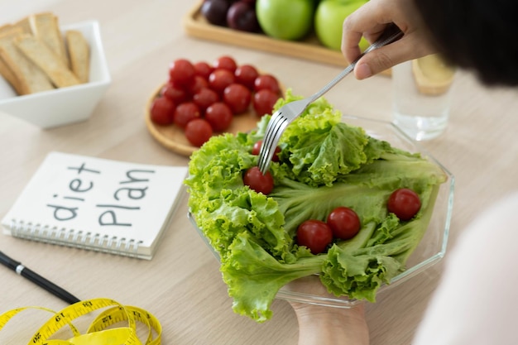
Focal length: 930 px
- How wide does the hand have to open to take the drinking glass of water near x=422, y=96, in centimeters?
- 6.3 cm
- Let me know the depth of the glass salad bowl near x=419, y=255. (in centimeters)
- 88.7 cm
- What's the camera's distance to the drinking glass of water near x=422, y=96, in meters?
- 1.017 m
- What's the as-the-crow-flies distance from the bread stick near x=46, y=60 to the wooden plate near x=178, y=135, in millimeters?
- 173 mm
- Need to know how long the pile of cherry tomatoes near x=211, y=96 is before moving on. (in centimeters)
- 15.2 cm
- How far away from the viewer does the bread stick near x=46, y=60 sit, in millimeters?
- 1069 mm
